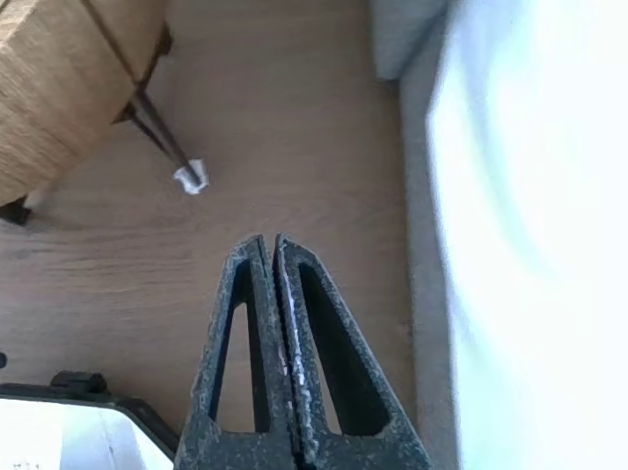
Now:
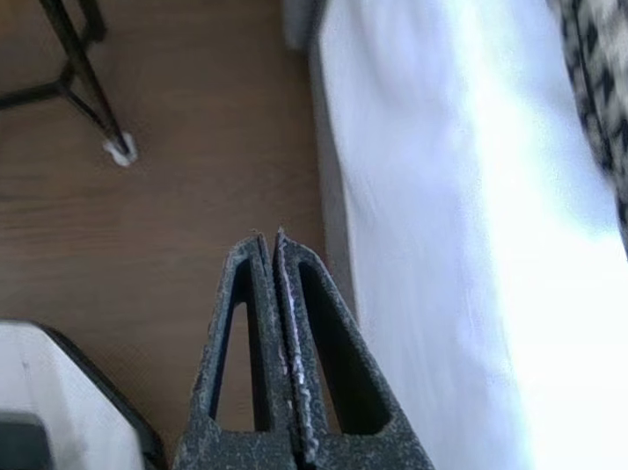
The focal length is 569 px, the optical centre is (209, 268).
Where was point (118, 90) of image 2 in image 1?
[186, 111]
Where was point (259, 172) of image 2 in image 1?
[338, 203]
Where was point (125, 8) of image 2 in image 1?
[192, 17]
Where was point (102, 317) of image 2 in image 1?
[175, 353]
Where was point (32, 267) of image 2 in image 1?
[104, 299]
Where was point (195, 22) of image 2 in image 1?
[268, 32]
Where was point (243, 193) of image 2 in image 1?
[319, 226]
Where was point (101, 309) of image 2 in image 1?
[173, 345]
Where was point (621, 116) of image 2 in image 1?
out of view
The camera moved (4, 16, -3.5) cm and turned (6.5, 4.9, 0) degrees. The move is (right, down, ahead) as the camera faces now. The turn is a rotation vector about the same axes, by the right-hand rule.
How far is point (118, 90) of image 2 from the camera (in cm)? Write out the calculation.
Match in image 1: (186, 111)
Lens distortion: small
With the camera's turn undone = (186, 111) rotated by (-6.5, -4.9, 0) degrees = (138, 178)
Disparity in y = 178 - 90 = 88 px
Pixels from centre = 178 - 268 = -90 px
Depth = (focal length * move down - pixels from centre * move ahead) / disparity = (569 * 16 - (-90) * (-3.5)) / 88 = (9104 - 315) / 88 = 8789 / 88 = 99.9 cm
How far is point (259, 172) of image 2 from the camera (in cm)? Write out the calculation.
Match in image 1: (338, 203)
Lens distortion: small
With the camera's turn undone = (338, 203) rotated by (-6.5, -4.9, 0) degrees = (287, 268)
Disparity in y = 268 - 172 = 96 px
Pixels from centre = 268 - 268 = 0 px
Depth = (focal length * move down - pixels from centre * move ahead) / disparity = (569 * 16 - 0 * (-3.5)) / 96 = (9104 - 0) / 96 = 9104 / 96 = 94.8 cm
